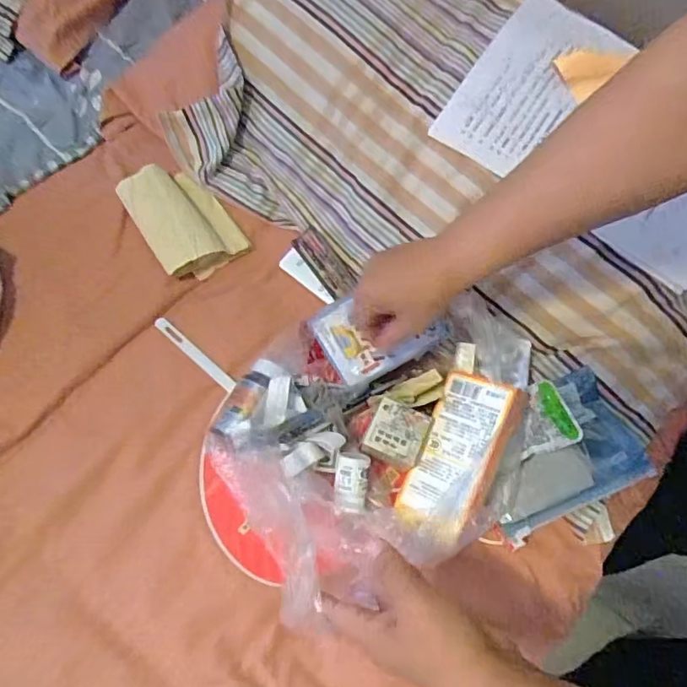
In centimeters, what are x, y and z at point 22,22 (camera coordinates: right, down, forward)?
(-41.0, -41.0, 68.4)

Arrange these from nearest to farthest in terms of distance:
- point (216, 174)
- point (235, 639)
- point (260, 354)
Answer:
point (235, 639), point (260, 354), point (216, 174)

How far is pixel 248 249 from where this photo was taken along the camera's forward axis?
633 millimetres

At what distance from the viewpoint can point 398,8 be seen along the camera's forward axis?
0.586 metres

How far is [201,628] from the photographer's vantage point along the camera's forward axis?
0.487m

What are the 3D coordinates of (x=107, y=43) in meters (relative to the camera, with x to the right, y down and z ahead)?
(-0.317, -0.403, 0.720)

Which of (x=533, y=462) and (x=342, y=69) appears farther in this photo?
(x=342, y=69)

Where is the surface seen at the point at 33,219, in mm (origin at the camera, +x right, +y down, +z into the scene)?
(-360, -143, 622)

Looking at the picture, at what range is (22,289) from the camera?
59.0cm

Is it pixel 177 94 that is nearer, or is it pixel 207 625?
pixel 207 625

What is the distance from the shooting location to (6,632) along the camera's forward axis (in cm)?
48.2

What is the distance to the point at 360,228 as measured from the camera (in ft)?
1.934

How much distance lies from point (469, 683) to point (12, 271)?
0.593m

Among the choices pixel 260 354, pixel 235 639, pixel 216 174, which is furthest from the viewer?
pixel 216 174

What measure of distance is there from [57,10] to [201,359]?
51.0cm

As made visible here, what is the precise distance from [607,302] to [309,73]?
0.407 metres

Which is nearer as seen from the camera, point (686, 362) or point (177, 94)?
point (686, 362)

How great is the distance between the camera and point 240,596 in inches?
19.66

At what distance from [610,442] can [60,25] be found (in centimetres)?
83.1

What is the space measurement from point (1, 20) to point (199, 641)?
803mm

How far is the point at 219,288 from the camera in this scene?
617mm

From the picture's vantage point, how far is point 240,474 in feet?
1.551

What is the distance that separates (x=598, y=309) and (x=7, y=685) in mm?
644
